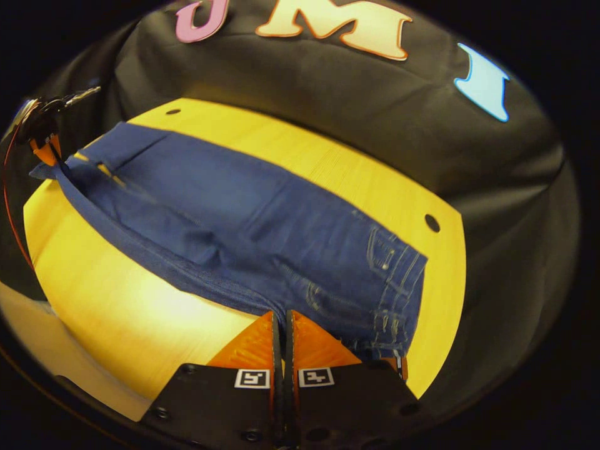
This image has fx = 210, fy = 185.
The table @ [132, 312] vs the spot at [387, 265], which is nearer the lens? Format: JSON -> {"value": "table @ [132, 312]"}
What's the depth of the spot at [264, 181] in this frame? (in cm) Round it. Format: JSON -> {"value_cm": 33}
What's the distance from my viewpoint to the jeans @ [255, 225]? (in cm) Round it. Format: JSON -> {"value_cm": 28}
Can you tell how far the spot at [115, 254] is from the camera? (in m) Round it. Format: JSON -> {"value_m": 0.21}
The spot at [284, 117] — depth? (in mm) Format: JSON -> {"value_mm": 460}
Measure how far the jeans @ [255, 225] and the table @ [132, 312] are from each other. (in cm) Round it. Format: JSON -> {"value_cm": 24}
